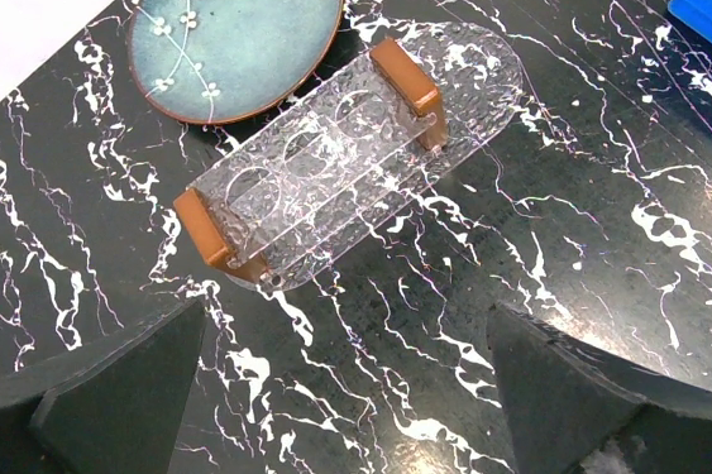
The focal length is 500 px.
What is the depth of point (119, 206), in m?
0.458
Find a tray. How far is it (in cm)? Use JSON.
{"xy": [486, 79], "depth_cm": 39.4}
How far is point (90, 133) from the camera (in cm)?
48.9
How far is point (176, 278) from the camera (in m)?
0.426
